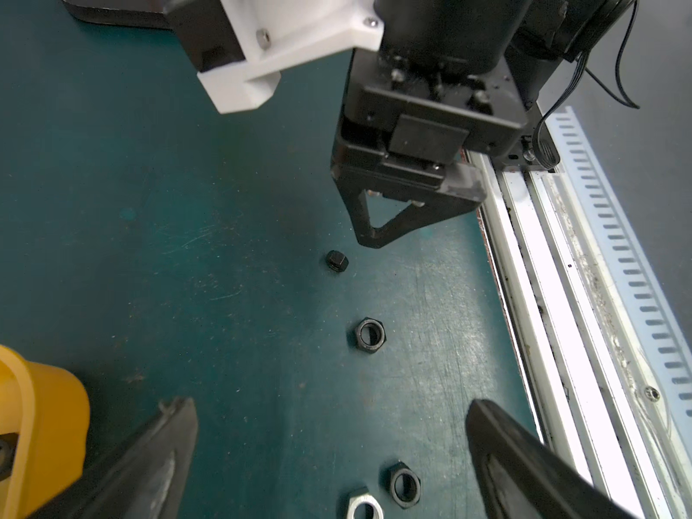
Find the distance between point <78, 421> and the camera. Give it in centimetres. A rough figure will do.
19
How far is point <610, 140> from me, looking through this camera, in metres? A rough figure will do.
0.34
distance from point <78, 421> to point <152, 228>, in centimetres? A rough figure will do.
15
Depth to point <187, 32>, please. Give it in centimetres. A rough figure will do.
11
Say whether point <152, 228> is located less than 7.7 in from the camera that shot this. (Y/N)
N
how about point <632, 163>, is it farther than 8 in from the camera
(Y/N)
Y
